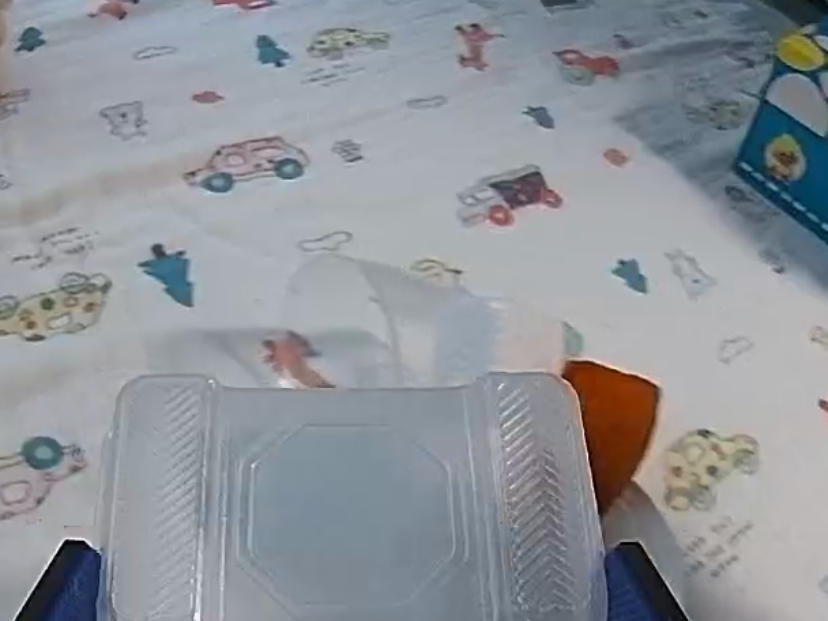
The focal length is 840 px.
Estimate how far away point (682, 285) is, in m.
0.346
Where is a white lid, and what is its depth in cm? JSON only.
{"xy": [388, 549], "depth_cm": 11.6}
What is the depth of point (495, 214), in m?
0.357
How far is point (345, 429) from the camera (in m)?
0.127
